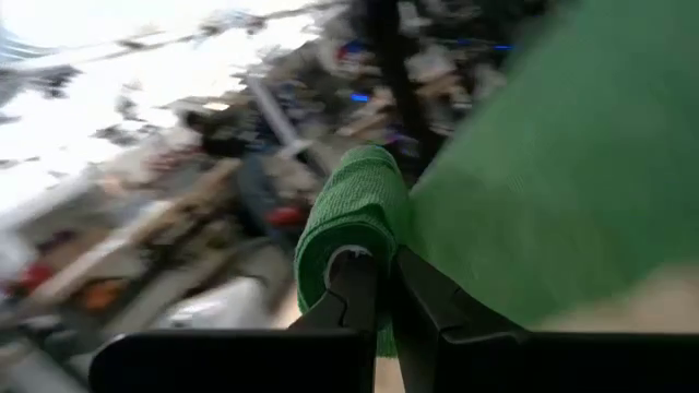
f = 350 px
Please tell me the depth of the spot at (194,254) as seen from the camera. Measure in m.
Answer: 2.50 m.
Please tell me the depth of the spot at (241,262) as seen from the camera. Measure in m.
Answer: 2.62 m.
Please tell me the depth of the spot at (200,69) as seen from the camera. Measure in m.
Answer: 3.62 m.
Please tell me the depth of the spot at (156,19) as seen from the camera. Measure in m.
Answer: 3.47 m.
Please tell me the depth of the spot at (27,63) as seen from the camera. Measure in m.
Answer: 2.93 m.
Please tell me the depth of the spot at (117,134) as seen from the camera. Measure in m.
Answer: 3.21 m.
Can you tell how far the spot at (224,122) is from the camera? Measure in m.
Answer: 3.47 m.
